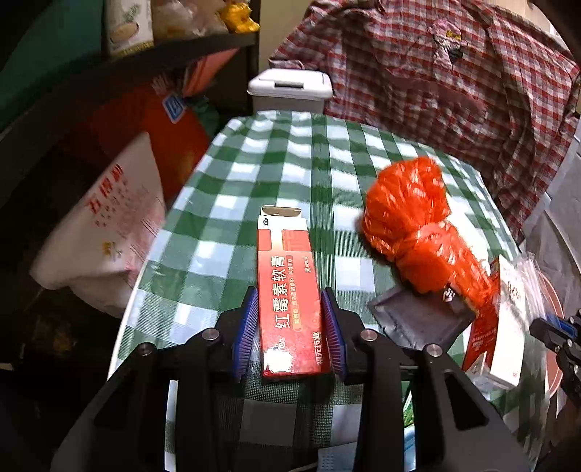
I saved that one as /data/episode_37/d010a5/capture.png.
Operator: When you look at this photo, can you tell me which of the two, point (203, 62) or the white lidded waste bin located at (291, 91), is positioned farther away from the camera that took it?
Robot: the white lidded waste bin located at (291, 91)
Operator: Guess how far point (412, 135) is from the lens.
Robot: 58.0 cm
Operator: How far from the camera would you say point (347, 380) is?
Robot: 6.5 cm
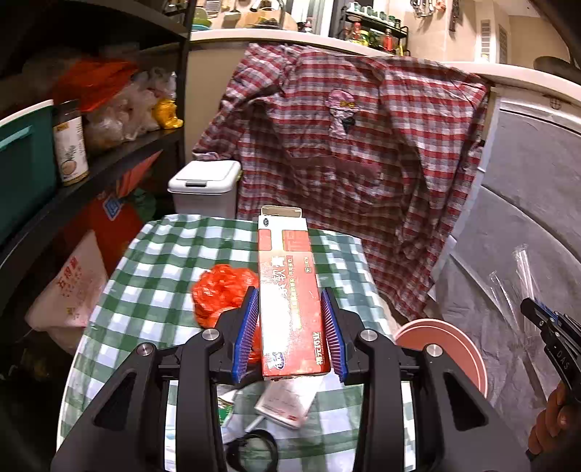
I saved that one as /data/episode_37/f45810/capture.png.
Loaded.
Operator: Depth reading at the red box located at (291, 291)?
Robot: 12.0 cm
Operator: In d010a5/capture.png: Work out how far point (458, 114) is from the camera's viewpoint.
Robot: 41.1 cm
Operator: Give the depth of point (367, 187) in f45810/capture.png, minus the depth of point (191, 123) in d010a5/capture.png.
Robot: 22.8 cm
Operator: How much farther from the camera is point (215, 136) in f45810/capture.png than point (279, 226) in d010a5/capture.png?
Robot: 52.6 cm
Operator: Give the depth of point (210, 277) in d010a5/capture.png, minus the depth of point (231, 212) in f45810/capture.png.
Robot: -59.2 cm
